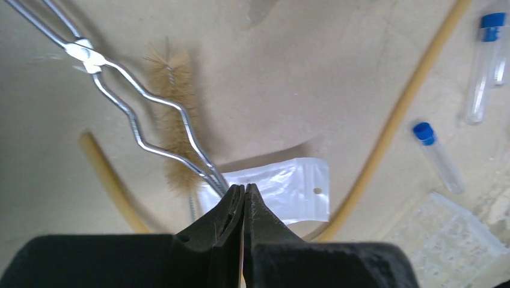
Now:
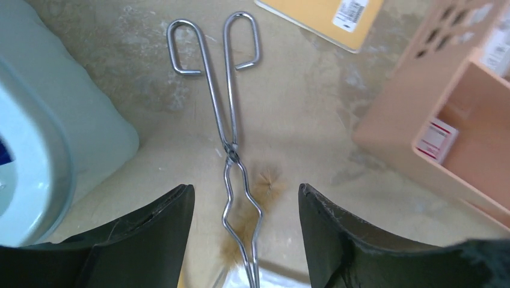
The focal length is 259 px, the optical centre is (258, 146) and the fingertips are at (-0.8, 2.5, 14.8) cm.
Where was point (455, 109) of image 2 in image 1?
out of view
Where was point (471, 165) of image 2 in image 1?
out of view
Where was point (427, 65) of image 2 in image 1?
out of view
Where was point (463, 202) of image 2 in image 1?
out of view
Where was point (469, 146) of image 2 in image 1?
out of view
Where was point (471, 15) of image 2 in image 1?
out of view
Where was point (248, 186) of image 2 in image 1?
[142, 85]
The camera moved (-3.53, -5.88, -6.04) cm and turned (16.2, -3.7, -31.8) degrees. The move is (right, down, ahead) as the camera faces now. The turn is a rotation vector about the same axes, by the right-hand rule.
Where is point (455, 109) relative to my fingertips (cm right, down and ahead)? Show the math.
Same point in image 1: out of view, so can't triangulate
Depth ≈ 20.7 cm
Right of the camera ≈ 15.9 cm
Down from the camera ≈ -3.0 cm
Offset = (right, down, depth) - fingertips = (15.9, -3.0, 20.7) - (-0.8, 2.5, 14.8) = (16.7, -5.5, 5.9) cm
Between the fingers? no
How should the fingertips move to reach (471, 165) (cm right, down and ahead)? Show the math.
Same point in image 1: out of view, so can't triangulate
Depth ≈ 20.3 cm
Right of the camera ≈ 16.9 cm
Down from the camera ≈ 1.5 cm
Offset = (right, down, depth) - fingertips = (16.9, 1.5, 20.3) - (-0.8, 2.5, 14.8) = (17.7, -1.0, 5.5) cm
Between the fingers? no
